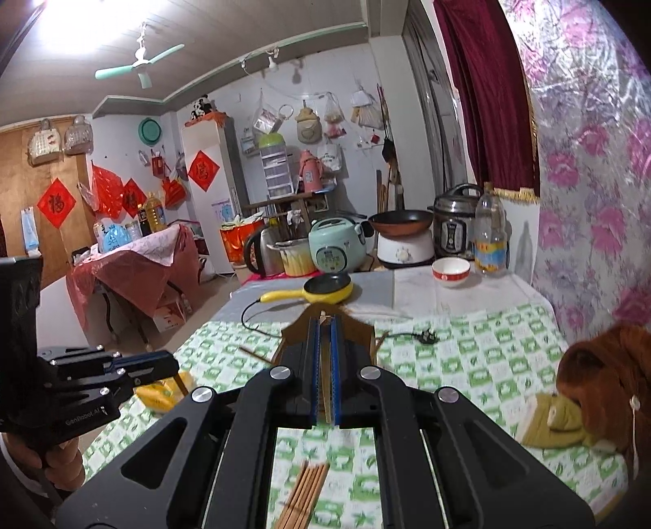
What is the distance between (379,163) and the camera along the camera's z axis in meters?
2.247

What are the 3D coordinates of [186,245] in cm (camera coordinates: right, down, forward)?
(-114.5, -12.1, 181.8)

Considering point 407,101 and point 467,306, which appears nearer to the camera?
point 467,306

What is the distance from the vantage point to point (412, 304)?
2.107 feet

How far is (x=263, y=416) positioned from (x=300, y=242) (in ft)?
3.210

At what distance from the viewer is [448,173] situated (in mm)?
2008

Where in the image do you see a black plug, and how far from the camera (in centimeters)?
(425, 337), 47.9 centimeters

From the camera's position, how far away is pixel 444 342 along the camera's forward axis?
465 mm

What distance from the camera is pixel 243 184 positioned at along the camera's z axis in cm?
253.4

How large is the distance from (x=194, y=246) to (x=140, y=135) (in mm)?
1698

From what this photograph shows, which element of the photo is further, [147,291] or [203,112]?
[203,112]

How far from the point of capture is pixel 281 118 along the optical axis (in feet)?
7.314

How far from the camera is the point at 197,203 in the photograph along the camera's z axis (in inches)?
94.98

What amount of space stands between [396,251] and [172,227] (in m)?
1.690

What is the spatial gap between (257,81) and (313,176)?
1.359m

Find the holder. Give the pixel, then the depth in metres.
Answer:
(354, 326), 0.346 metres

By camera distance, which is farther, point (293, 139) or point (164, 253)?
point (293, 139)

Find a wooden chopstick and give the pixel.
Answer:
(326, 391)

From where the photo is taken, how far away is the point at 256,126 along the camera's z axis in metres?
2.265

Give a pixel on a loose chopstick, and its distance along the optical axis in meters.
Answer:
(254, 354), 0.545 meters

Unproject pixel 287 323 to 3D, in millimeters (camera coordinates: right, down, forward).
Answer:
(-106, 170, 663)
